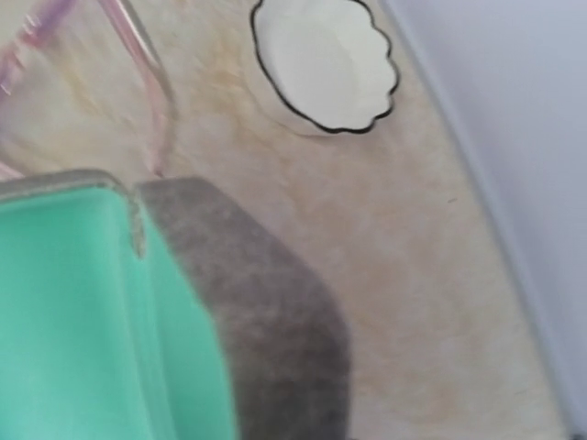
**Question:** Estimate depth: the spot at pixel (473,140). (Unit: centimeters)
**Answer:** 51 centimeters

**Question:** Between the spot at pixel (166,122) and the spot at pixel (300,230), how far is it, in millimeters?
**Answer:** 130 millimeters

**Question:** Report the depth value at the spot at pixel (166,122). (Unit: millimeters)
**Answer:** 322 millimeters

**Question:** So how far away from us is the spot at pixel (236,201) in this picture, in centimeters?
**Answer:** 34 centimeters

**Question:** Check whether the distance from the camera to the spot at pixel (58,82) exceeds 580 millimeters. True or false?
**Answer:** false

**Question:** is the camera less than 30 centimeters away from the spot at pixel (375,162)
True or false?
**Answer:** false

